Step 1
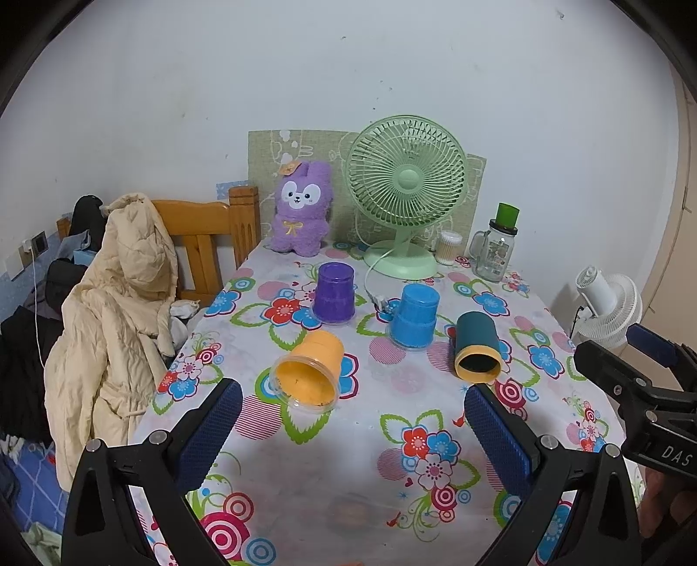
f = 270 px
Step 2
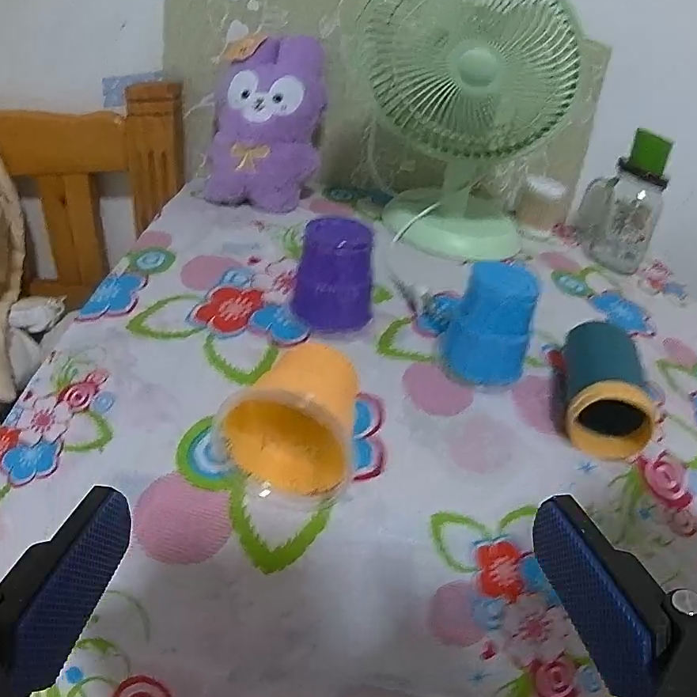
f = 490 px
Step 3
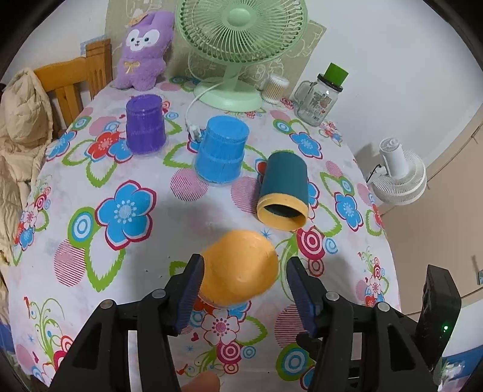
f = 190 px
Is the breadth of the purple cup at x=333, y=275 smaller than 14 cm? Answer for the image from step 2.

yes

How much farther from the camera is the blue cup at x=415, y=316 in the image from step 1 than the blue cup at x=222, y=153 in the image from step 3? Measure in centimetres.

14.0 cm

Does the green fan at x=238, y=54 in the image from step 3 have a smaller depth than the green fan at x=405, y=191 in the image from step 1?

yes

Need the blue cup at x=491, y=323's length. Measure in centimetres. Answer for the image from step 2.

9.3 cm

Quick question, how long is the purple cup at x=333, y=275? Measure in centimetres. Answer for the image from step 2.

9.1 cm

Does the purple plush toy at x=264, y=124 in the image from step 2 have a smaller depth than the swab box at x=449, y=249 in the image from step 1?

yes

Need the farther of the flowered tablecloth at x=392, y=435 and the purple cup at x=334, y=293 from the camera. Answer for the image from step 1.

the purple cup

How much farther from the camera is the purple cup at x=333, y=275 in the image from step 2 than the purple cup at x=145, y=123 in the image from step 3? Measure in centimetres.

15.1 cm

